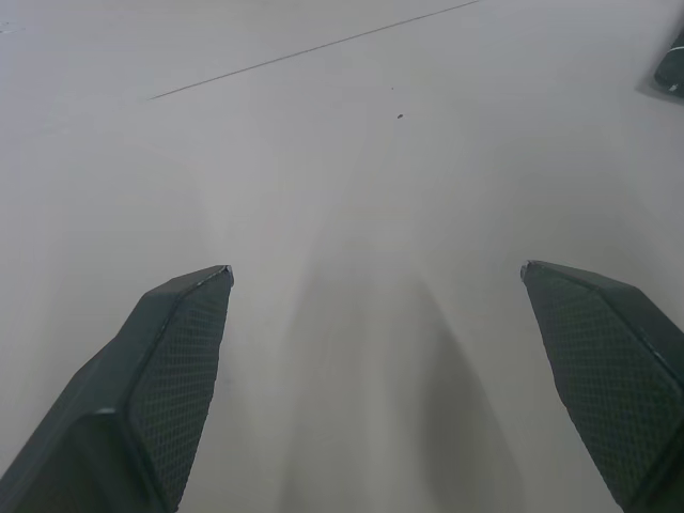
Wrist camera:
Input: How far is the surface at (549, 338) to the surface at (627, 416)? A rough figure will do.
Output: 1 inch.
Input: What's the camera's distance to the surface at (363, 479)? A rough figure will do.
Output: 4 inches.
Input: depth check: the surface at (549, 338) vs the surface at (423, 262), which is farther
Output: The surface at (423, 262).
